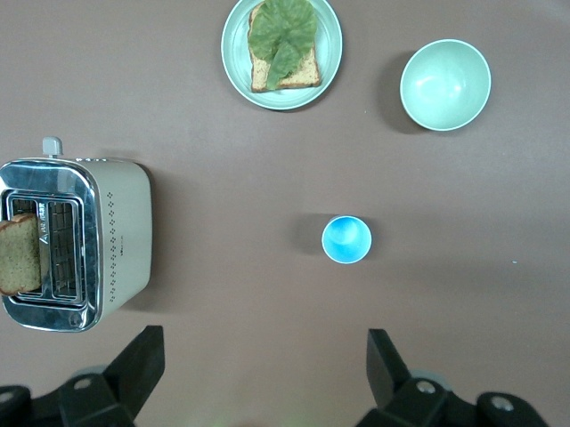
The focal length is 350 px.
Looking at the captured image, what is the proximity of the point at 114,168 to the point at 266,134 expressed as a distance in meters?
0.254

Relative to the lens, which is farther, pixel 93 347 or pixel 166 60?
pixel 93 347

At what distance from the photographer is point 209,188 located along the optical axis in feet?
2.066

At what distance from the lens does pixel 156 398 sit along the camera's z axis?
2.326 feet

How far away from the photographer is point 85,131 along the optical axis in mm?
629

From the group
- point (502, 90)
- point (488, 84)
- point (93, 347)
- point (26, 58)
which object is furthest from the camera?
point (93, 347)

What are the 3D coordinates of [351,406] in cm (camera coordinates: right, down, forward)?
(12.6, 37.5, 68.0)

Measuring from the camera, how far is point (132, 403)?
0.122m

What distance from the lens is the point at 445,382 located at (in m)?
0.659

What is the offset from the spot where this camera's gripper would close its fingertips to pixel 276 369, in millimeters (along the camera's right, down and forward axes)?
(-12, 239, 514)

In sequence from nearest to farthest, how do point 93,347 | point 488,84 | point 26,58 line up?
point 488,84, point 26,58, point 93,347

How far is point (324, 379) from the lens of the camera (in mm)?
675

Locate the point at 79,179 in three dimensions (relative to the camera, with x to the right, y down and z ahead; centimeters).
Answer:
(-27.9, -5.1, 45.9)

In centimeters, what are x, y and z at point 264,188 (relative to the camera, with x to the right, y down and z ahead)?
(-4.1, -5.3, 62.3)

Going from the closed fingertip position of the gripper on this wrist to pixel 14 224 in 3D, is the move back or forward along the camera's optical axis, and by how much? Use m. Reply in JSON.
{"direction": "forward", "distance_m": 0.294}

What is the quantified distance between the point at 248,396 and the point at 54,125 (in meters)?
0.639

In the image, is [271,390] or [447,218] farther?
[271,390]

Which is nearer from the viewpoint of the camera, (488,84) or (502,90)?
(488,84)

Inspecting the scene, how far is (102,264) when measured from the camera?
488 millimetres

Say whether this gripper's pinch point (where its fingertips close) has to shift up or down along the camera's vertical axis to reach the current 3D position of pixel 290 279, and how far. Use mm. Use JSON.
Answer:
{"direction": "down", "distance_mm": 55}

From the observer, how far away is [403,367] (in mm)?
118

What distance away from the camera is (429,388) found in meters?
0.103

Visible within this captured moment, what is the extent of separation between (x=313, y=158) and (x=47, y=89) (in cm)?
49.8

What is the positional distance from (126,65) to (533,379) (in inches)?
37.23

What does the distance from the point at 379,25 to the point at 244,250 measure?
0.452 metres

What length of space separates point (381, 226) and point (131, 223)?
42.6 cm

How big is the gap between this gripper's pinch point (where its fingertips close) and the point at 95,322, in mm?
442
